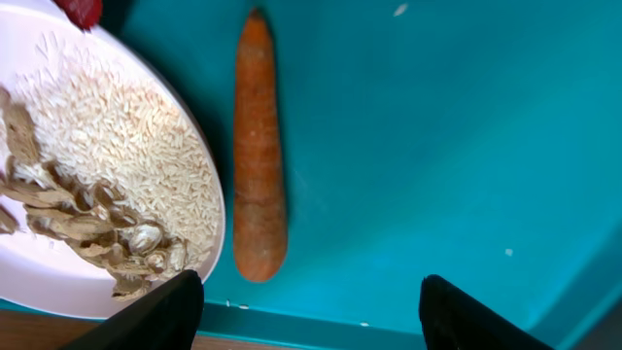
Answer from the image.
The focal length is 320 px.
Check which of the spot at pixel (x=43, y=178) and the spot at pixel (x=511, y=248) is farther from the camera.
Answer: spot at pixel (x=511, y=248)
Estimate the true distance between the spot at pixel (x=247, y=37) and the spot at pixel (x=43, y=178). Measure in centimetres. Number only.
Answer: 12.6
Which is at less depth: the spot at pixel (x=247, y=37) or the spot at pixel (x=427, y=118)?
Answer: spot at pixel (x=247, y=37)
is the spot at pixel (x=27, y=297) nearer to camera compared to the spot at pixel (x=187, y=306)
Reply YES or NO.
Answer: NO
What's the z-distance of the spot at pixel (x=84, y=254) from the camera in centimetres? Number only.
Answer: 16.9
